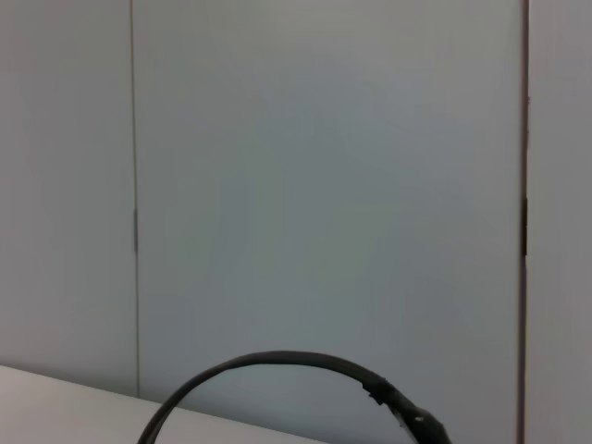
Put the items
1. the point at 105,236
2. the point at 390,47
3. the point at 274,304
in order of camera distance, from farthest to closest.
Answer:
the point at 105,236 > the point at 274,304 > the point at 390,47

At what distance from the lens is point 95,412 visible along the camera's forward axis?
0.56 meters

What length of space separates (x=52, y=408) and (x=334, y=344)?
0.991 feet

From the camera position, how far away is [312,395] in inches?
19.79

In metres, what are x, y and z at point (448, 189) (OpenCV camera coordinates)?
(0.110, -0.026, 0.423)

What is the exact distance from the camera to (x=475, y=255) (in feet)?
1.36

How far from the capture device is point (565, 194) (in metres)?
0.38

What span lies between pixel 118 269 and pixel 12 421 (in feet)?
0.58

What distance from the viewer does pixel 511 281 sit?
1.322 ft

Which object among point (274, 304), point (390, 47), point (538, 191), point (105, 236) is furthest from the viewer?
point (105, 236)

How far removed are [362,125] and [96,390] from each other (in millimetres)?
416

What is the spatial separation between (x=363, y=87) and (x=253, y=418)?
32.3cm

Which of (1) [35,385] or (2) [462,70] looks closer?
(2) [462,70]

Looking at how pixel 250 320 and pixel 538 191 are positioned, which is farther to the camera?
pixel 250 320

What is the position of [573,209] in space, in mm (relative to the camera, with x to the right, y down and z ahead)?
(180, -9, 376)

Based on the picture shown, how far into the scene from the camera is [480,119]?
406mm

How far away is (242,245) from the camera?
532mm

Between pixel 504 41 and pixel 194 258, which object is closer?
pixel 504 41

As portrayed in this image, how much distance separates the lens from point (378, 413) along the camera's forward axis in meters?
0.47

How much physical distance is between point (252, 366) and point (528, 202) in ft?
0.95

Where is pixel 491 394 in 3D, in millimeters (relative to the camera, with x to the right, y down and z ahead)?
(140, 126, 417)

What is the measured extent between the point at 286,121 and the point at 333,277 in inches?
5.66

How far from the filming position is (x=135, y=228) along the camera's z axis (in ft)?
1.98
